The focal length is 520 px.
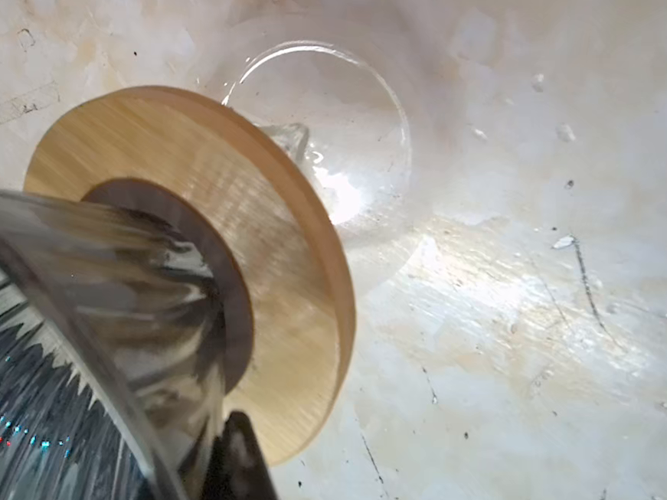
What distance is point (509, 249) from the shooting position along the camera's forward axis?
22.7 centimetres

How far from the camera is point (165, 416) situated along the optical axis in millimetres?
77

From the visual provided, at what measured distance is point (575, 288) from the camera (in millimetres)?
225

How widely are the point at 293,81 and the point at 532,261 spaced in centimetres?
11.4

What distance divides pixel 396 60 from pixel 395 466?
0.190 meters

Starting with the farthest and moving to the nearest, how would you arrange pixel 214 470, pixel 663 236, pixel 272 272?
pixel 663 236 → pixel 272 272 → pixel 214 470

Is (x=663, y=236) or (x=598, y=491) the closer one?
(x=663, y=236)

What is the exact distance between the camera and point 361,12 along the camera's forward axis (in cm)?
20.2

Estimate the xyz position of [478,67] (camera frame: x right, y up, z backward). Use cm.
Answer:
(5.1, 6.4, -20.0)

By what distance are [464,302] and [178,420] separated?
7.04 inches

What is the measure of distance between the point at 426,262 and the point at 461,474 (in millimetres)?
100

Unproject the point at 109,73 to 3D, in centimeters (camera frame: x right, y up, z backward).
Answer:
(-12.1, 8.9, -25.1)

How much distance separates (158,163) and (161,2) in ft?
0.486

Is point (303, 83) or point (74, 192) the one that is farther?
point (303, 83)

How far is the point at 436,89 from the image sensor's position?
20.7cm

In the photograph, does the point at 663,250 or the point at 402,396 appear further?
the point at 402,396

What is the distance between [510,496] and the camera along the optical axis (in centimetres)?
27.7

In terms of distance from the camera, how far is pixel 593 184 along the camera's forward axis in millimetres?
207

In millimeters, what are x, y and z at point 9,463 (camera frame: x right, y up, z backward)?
(-81, -51, -124)

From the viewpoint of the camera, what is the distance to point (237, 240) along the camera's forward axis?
0.118 meters

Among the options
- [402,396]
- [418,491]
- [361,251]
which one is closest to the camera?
[361,251]

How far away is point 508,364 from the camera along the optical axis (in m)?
0.248

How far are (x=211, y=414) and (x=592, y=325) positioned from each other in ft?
0.580
